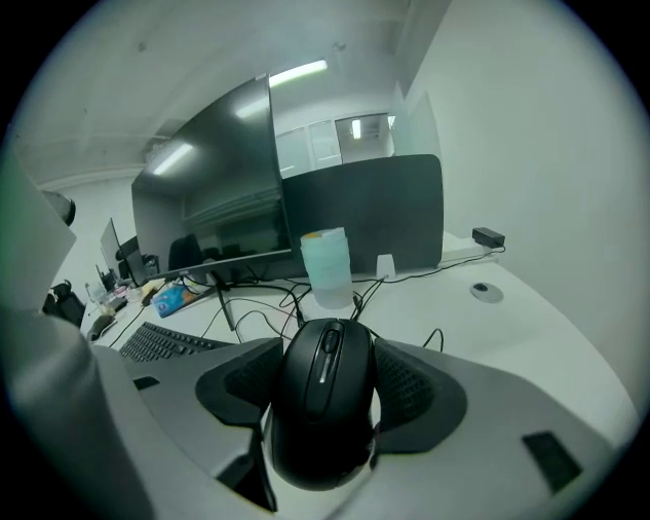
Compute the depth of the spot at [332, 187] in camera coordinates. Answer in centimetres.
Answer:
about 33.1 centimetres
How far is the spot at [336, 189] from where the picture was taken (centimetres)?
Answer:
about 33.1 centimetres
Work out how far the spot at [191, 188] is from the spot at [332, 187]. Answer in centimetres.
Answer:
about 35.6 centimetres
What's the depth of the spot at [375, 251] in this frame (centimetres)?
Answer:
about 36.8 centimetres
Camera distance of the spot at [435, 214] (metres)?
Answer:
about 0.316 metres
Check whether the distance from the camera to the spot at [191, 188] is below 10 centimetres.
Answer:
no
